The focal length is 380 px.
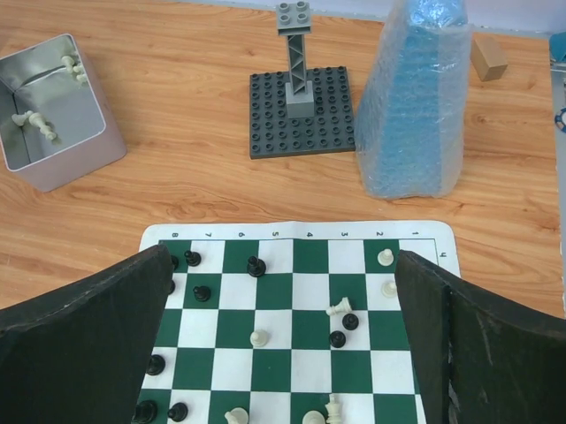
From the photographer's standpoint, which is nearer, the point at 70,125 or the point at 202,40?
the point at 70,125

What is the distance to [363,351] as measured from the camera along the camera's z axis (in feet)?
1.16

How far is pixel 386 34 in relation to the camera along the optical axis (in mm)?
299

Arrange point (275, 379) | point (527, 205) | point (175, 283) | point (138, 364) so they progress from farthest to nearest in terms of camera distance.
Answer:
point (527, 205), point (275, 379), point (175, 283), point (138, 364)

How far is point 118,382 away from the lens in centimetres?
7.9

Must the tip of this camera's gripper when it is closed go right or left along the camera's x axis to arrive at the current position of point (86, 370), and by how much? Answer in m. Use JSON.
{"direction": "left", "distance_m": 0.034}

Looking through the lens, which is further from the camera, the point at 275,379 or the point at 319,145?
the point at 319,145

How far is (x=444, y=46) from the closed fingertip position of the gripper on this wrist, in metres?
0.21

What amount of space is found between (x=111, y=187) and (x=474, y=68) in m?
0.48

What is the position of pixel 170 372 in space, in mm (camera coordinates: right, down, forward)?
(-32, 46, 110)

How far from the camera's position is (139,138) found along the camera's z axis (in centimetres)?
48.5

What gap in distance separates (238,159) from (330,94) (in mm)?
143

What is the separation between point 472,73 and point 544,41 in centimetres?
12.0

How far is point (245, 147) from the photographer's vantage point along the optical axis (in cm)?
46.4

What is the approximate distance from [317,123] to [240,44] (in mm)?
186

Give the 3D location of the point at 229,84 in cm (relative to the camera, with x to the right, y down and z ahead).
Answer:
(-7.1, -17.2, 51.1)

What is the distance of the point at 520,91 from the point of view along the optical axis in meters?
0.47

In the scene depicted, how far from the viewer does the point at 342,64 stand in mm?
509

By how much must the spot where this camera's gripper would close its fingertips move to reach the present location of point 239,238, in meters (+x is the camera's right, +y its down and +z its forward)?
(-0.046, 0.011, 0.264)

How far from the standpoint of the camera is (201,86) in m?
0.51

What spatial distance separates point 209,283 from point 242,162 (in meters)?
0.15

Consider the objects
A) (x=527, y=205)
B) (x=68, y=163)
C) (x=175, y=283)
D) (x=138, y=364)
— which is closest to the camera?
(x=138, y=364)

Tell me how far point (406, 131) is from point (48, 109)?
0.47 m

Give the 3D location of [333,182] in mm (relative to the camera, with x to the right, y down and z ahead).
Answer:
(59, -34, 433)

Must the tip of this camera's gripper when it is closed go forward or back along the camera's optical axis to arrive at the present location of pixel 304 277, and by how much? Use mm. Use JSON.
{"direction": "forward", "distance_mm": 238}

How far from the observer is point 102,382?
73 mm

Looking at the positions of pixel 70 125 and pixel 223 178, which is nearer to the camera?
pixel 223 178
